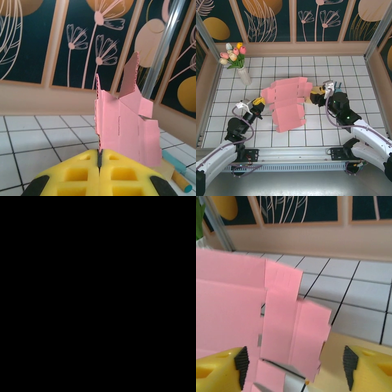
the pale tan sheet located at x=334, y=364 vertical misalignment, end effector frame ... 5.4 in down
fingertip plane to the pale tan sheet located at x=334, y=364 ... 4.4 in
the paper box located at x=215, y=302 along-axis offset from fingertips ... 4.0 in
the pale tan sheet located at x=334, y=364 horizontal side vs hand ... right
